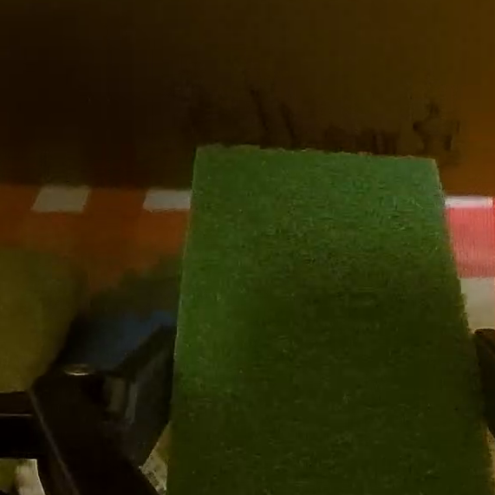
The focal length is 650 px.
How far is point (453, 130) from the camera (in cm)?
19.2
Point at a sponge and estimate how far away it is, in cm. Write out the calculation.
Location: (327, 370)
Edge pixels: (177, 337), (471, 340)
Size in pixels = √((471 − 177)² + (340 − 337)²) = 294 px
True size ≈ 5.6 cm
Distance from the camera = focal length × true size ÷ size in pixels = 650 × 5.6 ÷ 294 = 12.4 cm
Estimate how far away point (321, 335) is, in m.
0.12
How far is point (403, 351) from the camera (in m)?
0.12
